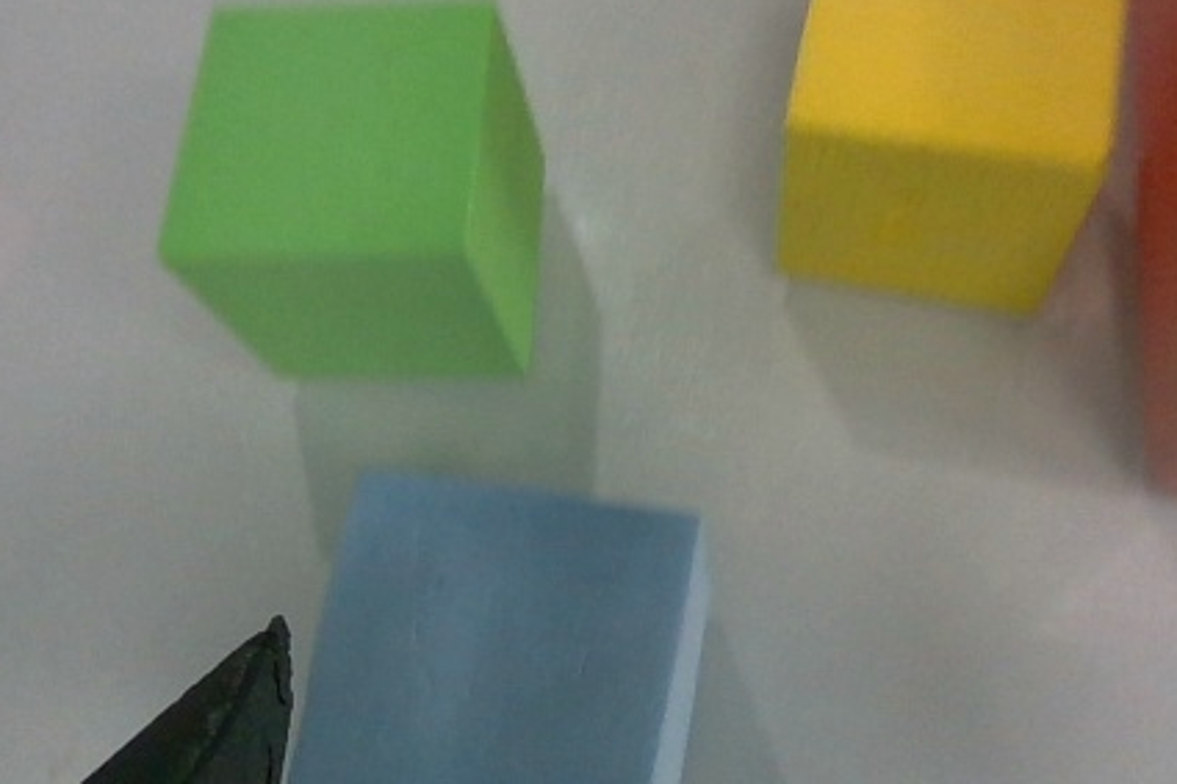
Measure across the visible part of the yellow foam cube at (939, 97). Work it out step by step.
Real size ~ 5.8 cm
Edge pixels: (796, 82), (1116, 116)
Size in pixels = sqrt((1116 - 796)**2 + (116 - 82)**2) = 322 px
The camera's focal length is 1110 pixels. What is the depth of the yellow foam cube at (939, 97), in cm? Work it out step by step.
Depth = focal length * real size / size in pixels = 1110 * 5.8 / 322 = 20.0 cm
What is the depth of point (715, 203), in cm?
27.8
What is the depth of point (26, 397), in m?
0.278
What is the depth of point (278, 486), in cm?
26.2
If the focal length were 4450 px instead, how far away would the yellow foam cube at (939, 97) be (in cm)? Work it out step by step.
Depth = focal length * real size / size in pixels = 4450 * 5.8 / 322 = 80.2 cm
